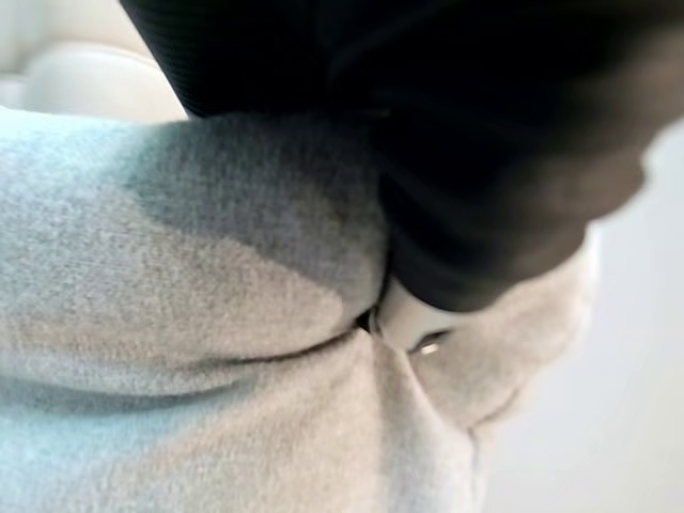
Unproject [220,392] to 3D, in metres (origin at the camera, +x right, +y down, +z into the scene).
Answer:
(-0.029, 0.027, 0.076)

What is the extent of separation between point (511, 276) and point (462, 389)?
0.048 meters

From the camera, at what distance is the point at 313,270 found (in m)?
0.078

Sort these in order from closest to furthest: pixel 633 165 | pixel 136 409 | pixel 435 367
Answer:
1. pixel 633 165
2. pixel 136 409
3. pixel 435 367

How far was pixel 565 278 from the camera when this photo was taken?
0.287 ft

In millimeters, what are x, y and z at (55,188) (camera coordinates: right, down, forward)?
(-63, -19, 71)

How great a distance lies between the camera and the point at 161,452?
0.238 feet

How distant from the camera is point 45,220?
7.0 cm

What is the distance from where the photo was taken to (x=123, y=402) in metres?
0.075

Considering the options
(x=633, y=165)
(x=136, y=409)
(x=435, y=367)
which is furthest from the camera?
(x=435, y=367)

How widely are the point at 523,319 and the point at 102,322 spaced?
10.2 centimetres

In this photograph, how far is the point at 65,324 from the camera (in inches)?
2.70

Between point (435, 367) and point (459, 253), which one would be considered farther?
point (435, 367)

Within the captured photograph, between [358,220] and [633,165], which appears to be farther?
[358,220]

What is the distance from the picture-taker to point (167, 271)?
0.072 metres

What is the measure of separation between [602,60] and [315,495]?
102 millimetres

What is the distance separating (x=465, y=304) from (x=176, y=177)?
7.2 centimetres

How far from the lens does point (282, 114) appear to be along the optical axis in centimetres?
7.8

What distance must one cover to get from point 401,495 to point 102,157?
11.7 centimetres

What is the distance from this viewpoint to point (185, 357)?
0.073 metres

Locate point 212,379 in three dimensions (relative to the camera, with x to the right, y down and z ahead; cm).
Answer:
(-3.1, 2.3, 7.5)
